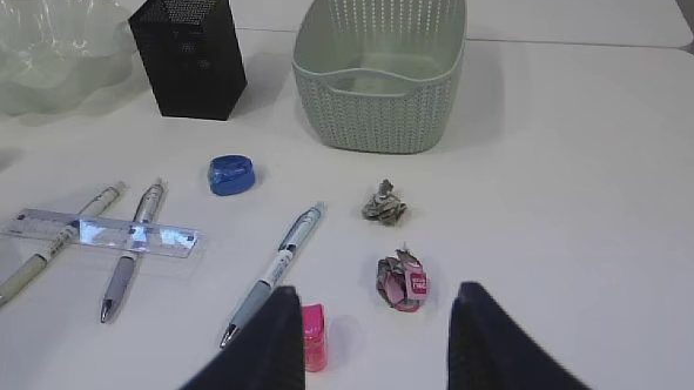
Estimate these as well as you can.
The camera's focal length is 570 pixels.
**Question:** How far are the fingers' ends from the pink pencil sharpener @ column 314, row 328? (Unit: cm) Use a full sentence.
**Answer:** Measured from the fingertips, the pink pencil sharpener @ column 314, row 328 is 26.2 cm away.

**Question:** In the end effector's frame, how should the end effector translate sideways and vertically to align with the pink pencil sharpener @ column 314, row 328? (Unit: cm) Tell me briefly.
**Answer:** It's 3.4 cm left and 16.7 cm down.

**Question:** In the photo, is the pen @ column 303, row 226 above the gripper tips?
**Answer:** Yes.

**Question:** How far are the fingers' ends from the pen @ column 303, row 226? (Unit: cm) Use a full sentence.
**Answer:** Measured from the fingertips, the pen @ column 303, row 226 is 36.0 cm away.

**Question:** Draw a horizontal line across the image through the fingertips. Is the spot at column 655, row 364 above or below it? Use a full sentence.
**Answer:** In the image, the spot at column 655, row 364 is below the fingertips.

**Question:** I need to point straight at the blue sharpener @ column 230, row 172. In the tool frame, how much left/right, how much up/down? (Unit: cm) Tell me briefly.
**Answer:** Go 11.8 cm left and 13.1 cm down.

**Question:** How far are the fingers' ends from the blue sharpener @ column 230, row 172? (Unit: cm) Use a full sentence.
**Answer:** Measured from the fingertips, the blue sharpener @ column 230, row 172 is 40.8 cm away.

